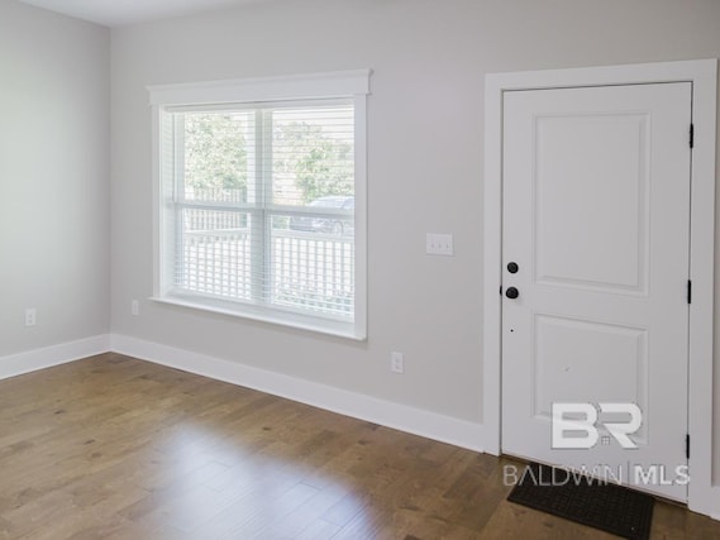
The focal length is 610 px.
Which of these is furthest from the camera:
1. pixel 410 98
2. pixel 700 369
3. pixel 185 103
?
pixel 185 103

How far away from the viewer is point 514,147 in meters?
3.10

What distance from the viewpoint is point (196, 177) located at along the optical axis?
4597 millimetres

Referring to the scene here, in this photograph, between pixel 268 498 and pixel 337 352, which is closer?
pixel 268 498

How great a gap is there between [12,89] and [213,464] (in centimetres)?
306

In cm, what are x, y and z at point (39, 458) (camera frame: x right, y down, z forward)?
(-164, 97, 313)

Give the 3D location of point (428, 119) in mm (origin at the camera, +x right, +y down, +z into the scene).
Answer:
(378, -833, 3390)

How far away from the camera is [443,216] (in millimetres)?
3384

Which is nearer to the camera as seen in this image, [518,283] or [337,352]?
[518,283]

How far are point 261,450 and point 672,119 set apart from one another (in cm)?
257

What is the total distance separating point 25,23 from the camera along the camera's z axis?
431 cm

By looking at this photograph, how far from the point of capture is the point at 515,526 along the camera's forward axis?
2585 mm

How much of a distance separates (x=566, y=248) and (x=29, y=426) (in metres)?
3.13

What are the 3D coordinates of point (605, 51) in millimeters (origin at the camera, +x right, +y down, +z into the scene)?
(1131, -1009, 2831)

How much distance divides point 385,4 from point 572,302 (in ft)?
6.41

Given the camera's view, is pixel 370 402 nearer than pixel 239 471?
No

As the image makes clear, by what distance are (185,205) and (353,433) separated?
2262 mm

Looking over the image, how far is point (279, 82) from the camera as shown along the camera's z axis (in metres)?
3.97

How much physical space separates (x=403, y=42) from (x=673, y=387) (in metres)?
2.26

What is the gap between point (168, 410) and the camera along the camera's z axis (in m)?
3.84

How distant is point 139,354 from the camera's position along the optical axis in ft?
16.2

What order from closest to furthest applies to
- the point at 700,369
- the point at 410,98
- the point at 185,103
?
the point at 700,369 < the point at 410,98 < the point at 185,103

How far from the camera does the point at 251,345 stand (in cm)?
429
